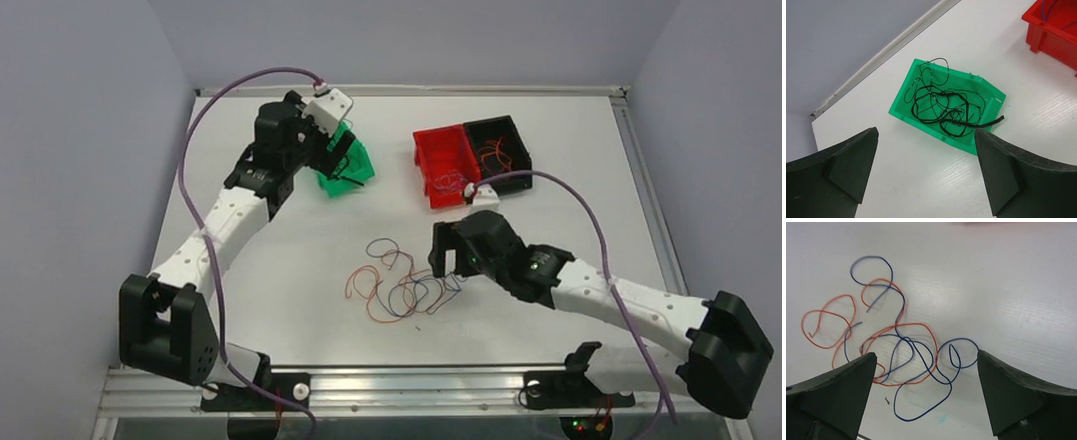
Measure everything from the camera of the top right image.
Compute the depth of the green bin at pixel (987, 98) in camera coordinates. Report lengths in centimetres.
Depth: 33.2 centimetres.
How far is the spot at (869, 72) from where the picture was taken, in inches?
I'd estimate 20.2 inches.
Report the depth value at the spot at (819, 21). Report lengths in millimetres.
Estimated at 362 millimetres.
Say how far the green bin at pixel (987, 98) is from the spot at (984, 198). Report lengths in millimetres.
181 millimetres or so.
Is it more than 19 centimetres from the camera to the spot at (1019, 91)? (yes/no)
yes
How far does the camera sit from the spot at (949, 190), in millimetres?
341 millimetres from the camera.
